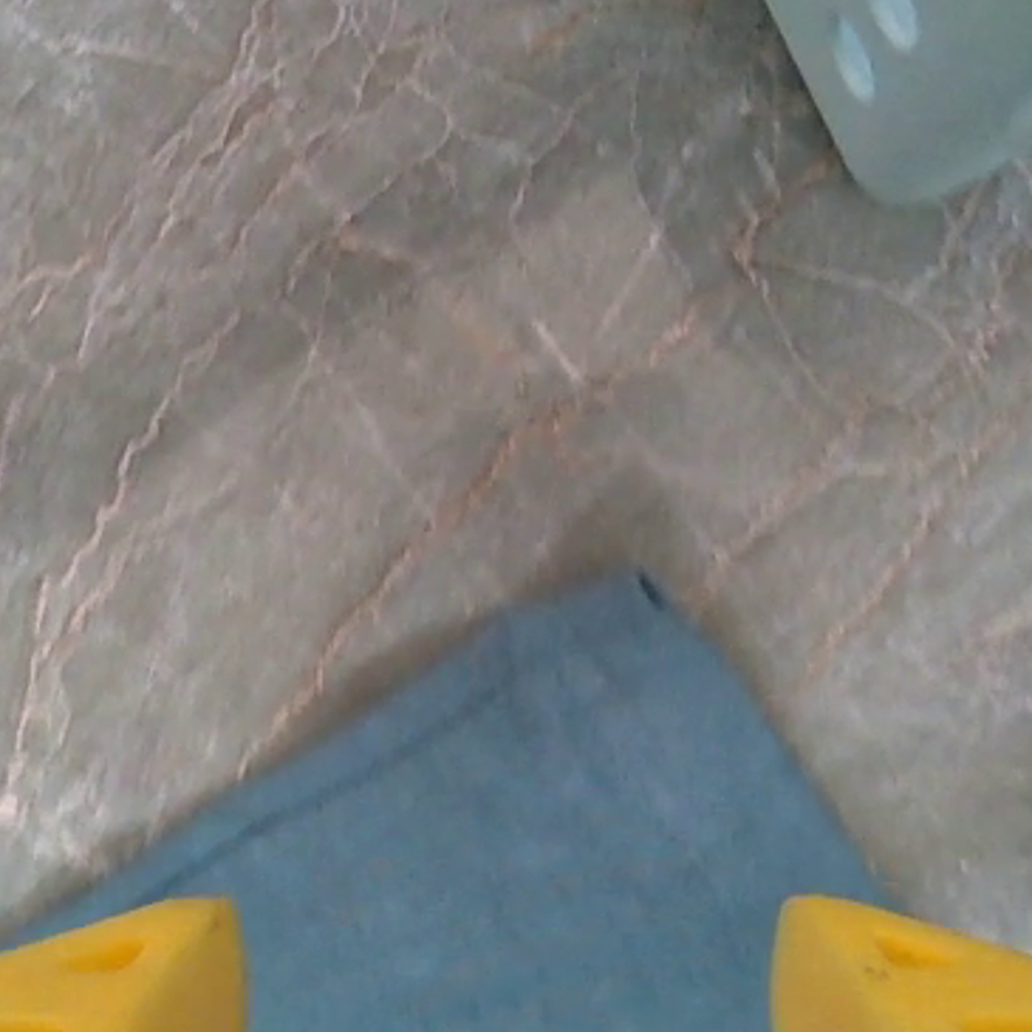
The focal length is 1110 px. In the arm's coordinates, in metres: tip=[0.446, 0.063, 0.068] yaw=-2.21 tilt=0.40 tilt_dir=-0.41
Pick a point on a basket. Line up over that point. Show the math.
Basket: at (974, 12)
Going straight down, the gripper lands at: (542, 783)
Gap right in the image ≈ 0.036 m
Gap up in the image ≈ 0.074 m
Image right, in the arm's axes = (cos(yaw), sin(yaw)) = (cos(-2.21), sin(-2.21)) = (-0.597, -0.803)
Image up, in the arm's axes = (-sin(yaw), cos(yaw)) = (0.803, -0.597)
Move = gap right * image right + gap up * image up = 0.036 * (-0.597, -0.803) + 0.074 * (0.803, -0.597) = (0.038, -0.073) m
Target = tip + move = (0.446, 0.063) + (0.038, -0.073) = (0.484, -0.010) m
Distance to move = sqrt(0.038^2 + (-0.073)^2) = 0.082 m
Lined up before the move (within 0.02 m)? 0.082 >= 0.02, so no
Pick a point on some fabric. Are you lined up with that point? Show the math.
Fabric: at (513, 889)
Going straight down, the gripper lands at: (542, 783)
Gap right in the image ≈ -0.004 m
Gap up in the image ≈ -0.014 m
Image right, in the arm's axes = (cos(yaw), sin(yaw)) = (cos(-2.21), sin(-2.21)) = (-0.597, -0.803)
Image up, in the arm's axes = (-sin(yaw), cos(yaw)) = (0.803, -0.597)
Move = gap right * image right + gap up * image up = -0.004 * (-0.597, -0.803) + (-0.014) * (0.803, -0.597) = (-0.009, 0.012) m
Target = tip + move = (0.446, 0.063) + (-0.009, 0.012) = (0.437, 0.075) m
Distance to move = sqrt((-0.009)^2 + 0.012^2) = 0.015 m
Lined up (within 0.02 m)? 0.015 < 0.02, so yes
